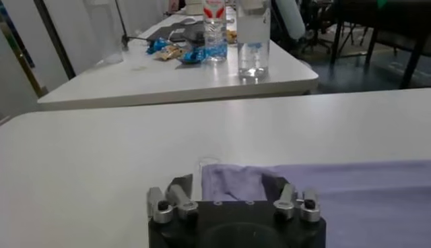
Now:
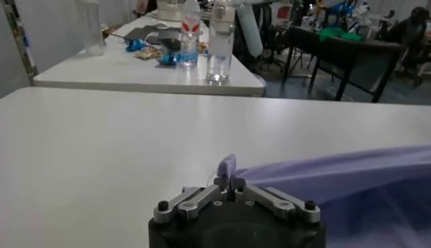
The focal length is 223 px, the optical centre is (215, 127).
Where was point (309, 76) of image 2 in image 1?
[363, 53]
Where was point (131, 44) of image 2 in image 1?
[152, 45]
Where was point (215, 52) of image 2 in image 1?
[247, 39]
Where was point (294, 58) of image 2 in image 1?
[343, 35]
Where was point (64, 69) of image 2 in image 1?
[77, 84]
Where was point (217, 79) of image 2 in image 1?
[252, 74]
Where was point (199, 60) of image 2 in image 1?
[229, 53]
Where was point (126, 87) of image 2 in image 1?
[139, 98]
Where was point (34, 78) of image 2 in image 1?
[39, 101]
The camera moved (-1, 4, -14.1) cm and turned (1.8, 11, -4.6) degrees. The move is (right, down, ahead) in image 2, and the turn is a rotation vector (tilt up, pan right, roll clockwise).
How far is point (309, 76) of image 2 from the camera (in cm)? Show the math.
Same point in image 1: (363, 53)
Lens distortion: small
Corrected for the turn = (363, 53) rotated by (-1.8, -11, 4.6) degrees = (311, 77)
Parallax in x = 311 - 309 = 2 px, too small to triangulate
Estimated depth ≈ 359.3 cm
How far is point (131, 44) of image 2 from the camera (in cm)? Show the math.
Same point in image 1: (152, 45)
Lens distortion: small
Corrected for the turn = (152, 45) rotated by (-1.8, -11, 4.6) degrees = (111, 40)
Parallax in x = 111 - 131 = -20 px
Pixels from centre = 111 - 215 = -104 px
Depth = (focal length · move right - pixels from centre · move ahead) / parallax = (223 · (-1) - (-104) · (-14.1)) / (-20) = (-223 - 1466.4) / (-20) = -1689.4 / (-20) = 84.5 cm
